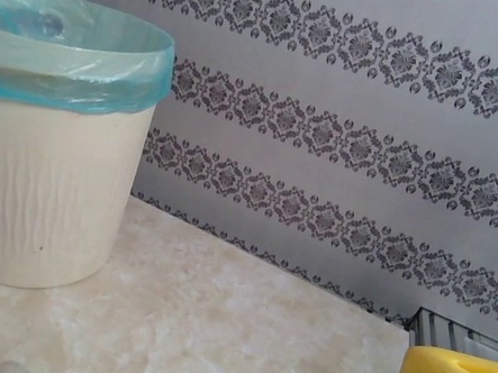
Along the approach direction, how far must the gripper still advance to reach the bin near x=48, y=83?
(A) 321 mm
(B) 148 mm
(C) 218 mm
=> A
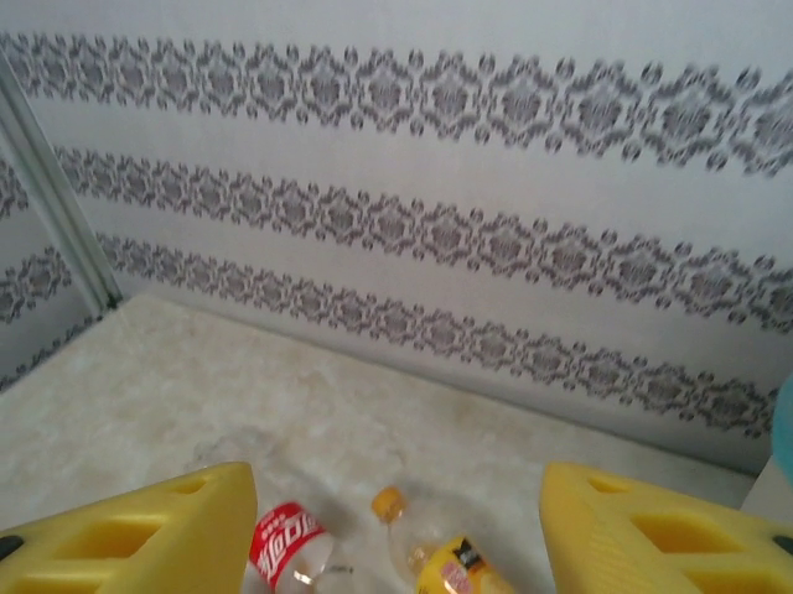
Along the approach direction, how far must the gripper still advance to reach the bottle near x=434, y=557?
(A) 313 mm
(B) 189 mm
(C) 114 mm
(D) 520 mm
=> B
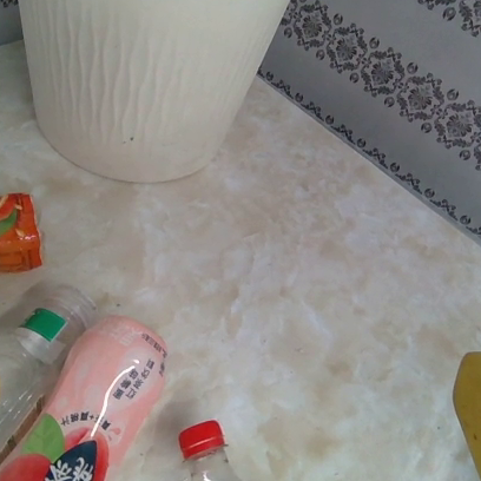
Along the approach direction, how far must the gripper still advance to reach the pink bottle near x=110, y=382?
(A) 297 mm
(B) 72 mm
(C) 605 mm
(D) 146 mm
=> D
